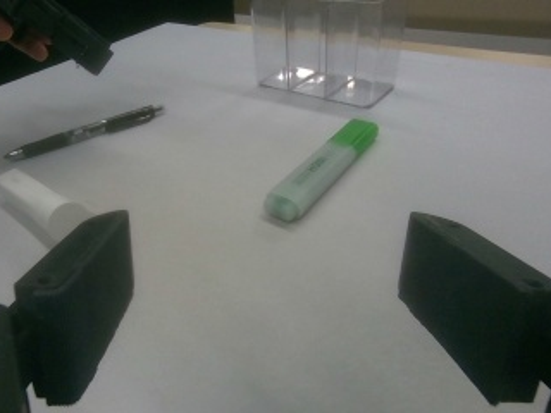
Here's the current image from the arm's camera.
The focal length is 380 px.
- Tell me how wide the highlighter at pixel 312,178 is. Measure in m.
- 0.023 metres.
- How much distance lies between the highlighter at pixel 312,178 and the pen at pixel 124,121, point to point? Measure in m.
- 0.204 metres.
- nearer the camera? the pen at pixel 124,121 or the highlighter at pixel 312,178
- The highlighter.
